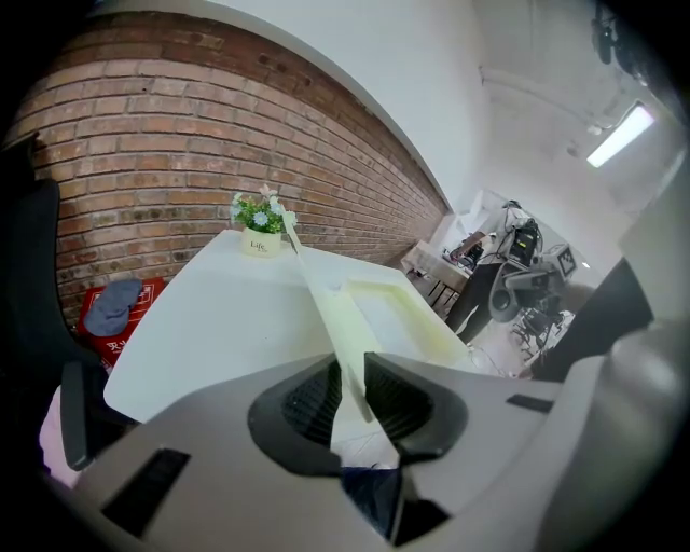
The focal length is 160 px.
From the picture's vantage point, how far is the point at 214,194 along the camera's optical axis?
46.7 cm

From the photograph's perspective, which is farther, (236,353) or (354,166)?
(354,166)

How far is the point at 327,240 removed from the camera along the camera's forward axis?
106.1cm

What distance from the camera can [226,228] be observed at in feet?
1.88

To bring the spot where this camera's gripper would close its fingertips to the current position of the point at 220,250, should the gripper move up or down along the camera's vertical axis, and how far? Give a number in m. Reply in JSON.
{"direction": "up", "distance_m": 0.126}

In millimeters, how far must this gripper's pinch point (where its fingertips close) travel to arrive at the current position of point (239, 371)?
219

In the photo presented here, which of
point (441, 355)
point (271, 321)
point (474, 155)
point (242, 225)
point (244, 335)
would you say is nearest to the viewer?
point (244, 335)

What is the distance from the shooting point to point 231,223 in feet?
1.89

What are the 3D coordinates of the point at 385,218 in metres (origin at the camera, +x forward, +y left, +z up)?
(1.384, -0.339, 0.508)

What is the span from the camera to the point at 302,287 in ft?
1.40

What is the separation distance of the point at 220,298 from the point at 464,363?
64.1 centimetres

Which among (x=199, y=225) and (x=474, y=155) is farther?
(x=474, y=155)

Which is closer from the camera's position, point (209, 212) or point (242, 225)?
point (209, 212)

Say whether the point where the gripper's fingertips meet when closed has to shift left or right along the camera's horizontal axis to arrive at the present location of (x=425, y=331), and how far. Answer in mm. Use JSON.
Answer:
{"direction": "right", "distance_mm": 223}

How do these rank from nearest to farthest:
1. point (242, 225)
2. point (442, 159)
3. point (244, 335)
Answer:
1. point (244, 335)
2. point (242, 225)
3. point (442, 159)

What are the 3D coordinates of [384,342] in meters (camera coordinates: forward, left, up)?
(0.368, -0.089, -0.161)

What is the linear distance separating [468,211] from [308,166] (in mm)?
3253

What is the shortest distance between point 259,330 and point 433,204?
2.47 metres

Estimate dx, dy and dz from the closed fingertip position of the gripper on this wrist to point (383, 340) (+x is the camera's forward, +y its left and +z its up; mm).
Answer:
(262, -79, -104)

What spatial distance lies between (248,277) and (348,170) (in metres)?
0.79

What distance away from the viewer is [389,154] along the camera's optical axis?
36.78 inches

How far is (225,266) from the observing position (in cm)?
36.8

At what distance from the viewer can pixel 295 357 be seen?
0.860ft

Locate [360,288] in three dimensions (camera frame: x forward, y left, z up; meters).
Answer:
(0.503, -0.041, -0.041)

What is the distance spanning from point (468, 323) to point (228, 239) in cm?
185.7

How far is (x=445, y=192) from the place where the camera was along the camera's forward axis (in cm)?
166.3

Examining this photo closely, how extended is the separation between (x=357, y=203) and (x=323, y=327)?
0.92 m
